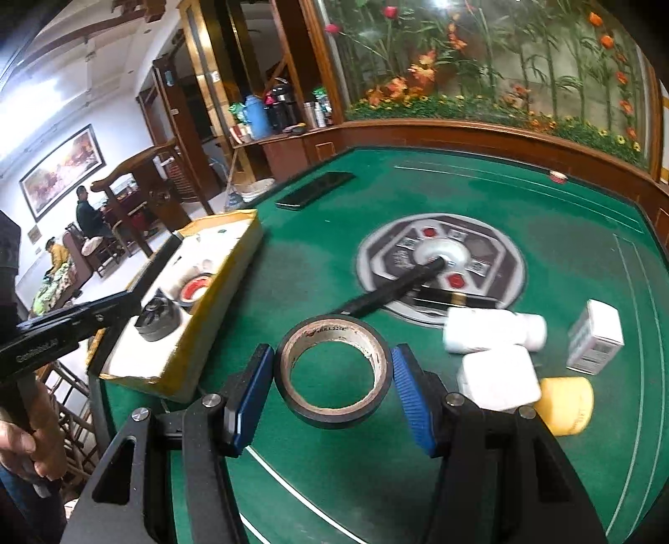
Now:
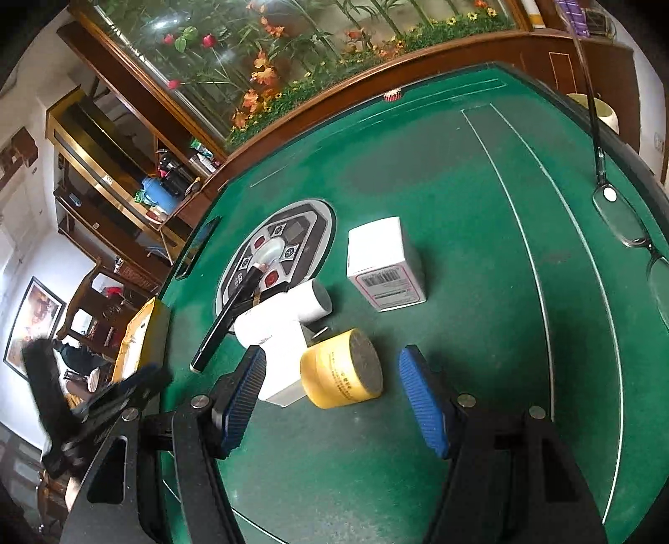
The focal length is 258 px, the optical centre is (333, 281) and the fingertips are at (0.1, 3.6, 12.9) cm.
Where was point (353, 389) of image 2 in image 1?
[577, 427]
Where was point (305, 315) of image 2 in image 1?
[530, 344]
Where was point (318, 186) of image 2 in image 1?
[498, 218]
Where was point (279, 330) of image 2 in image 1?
[500, 347]
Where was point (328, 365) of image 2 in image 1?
[577, 404]
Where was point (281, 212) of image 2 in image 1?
[456, 218]
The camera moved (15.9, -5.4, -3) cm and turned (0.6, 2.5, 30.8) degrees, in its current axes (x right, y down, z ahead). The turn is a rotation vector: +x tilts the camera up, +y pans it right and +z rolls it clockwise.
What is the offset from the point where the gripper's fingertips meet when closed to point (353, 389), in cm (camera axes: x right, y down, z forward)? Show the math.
Match in image 1: (577, 427)
Lens distortion: too large to triangulate
Depth by eye ~ 11.7 cm
Right of the camera ~ 1.0 cm
Down from the camera ~ 5.2 cm
Offset = (right, down, depth) - fingertips = (1.0, 5.2, 11.7) - (0.1, 3.6, 12.9) = (0.9, 1.6, -1.2) cm
Between the fingers? maybe
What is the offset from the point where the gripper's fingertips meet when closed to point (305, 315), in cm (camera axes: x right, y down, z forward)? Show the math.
Match in image 1: (530, 344)
Lens distortion: too large to triangulate
Depth by eye ~ 18.0 cm
Right of the camera = (x - centre x) * depth / focal length = (305 - 333) * 18.0 / 258 = -2.0 cm
Down from the camera = (y - centre y) * depth / focal length = (315 - 281) * 18.0 / 258 = 2.4 cm
Offset = (right, down, depth) - fingertips = (-2.0, 2.4, 18.0) - (0.1, 3.6, 12.9) = (-2.1, -1.2, 5.1) cm
Between the fingers? no
